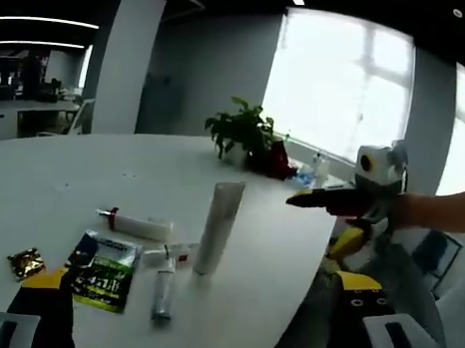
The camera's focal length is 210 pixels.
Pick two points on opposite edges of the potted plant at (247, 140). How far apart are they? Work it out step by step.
Real size ~ 32.1 cm
Endpoints: (223, 112), (261, 157)
Apparent size = sqrt((261 - 223)**2 + (157 - 112)**2) = 59 px
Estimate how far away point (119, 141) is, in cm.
104.5
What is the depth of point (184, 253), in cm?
36.0
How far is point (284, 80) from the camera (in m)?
2.261
